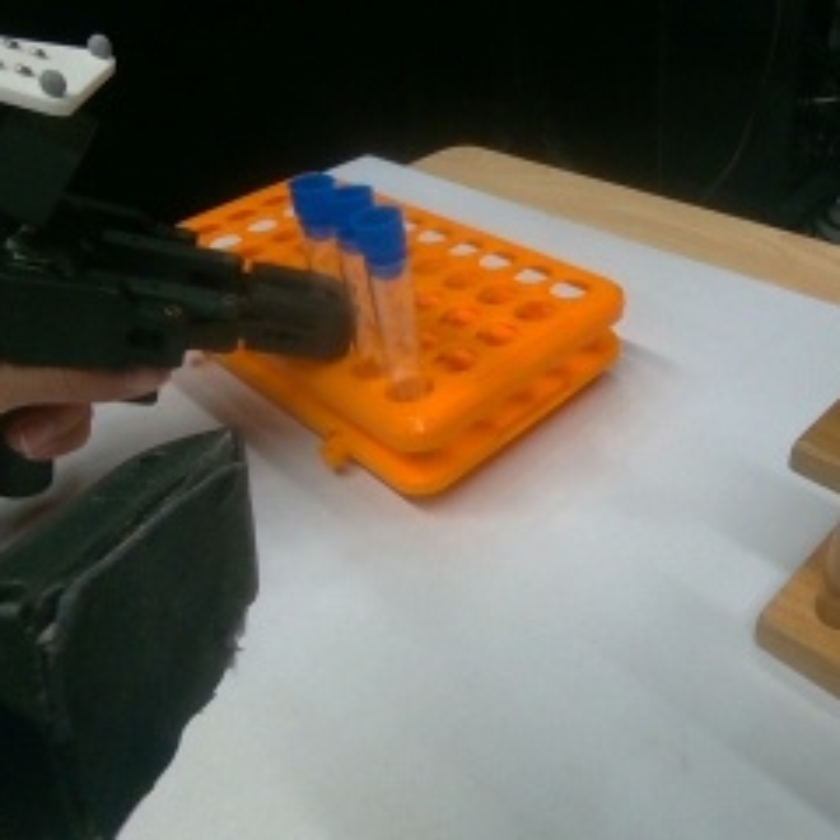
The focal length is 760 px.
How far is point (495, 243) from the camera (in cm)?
36.3
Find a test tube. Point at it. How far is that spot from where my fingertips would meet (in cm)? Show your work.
Where the fingertips would meet: at (590, 462), depth ≈ 11.2 cm
Test tube: at (379, 236), depth ≈ 23.3 cm
Forward = object depth − fingertip depth = 23.3 − 11.2 = 12.1 cm
Right of the fingertips ≈ -5.5 cm
Down from the fingertips ≈ -6.2 cm
Straight-line distance = √(forward² + right² + down²) = √(12.1² + (-5.5)² + (-6.2)²) = 14.7 cm
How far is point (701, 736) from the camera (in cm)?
21.7
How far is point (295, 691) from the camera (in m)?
0.240
